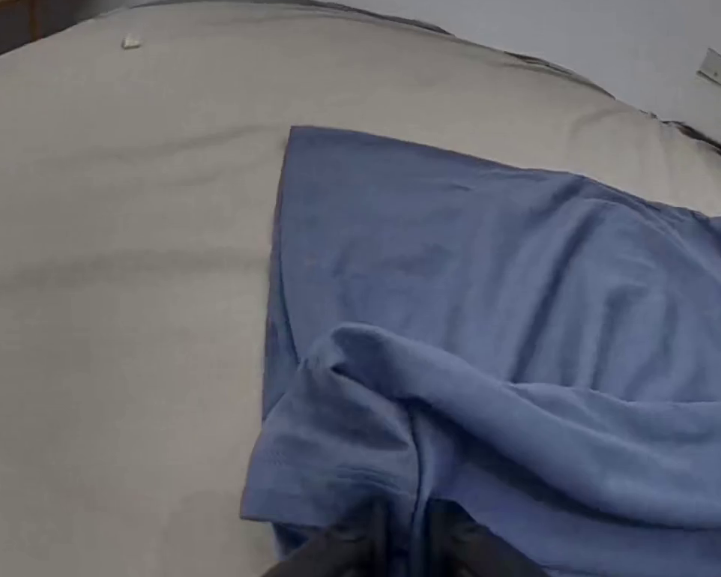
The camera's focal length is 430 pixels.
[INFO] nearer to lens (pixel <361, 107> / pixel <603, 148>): pixel <361, 107>
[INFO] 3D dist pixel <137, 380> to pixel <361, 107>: 37cm
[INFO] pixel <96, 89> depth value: 40cm
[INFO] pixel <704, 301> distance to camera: 26cm
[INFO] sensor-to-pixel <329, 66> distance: 55cm
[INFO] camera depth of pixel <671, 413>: 17cm
